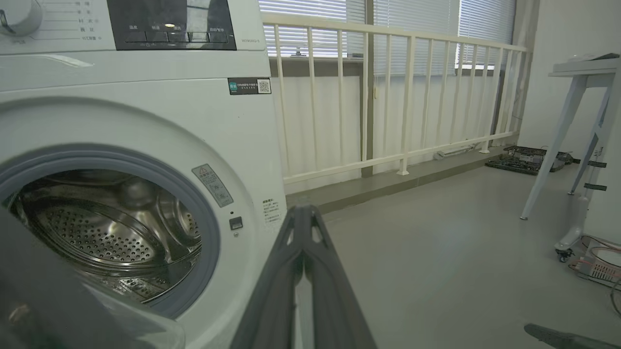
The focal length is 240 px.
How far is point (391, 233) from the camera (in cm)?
114.0
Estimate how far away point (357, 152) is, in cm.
157.4
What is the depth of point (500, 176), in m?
1.71
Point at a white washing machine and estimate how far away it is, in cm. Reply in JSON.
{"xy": [154, 217], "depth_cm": 63.7}
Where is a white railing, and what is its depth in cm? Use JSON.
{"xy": [311, 23], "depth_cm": 118.7}
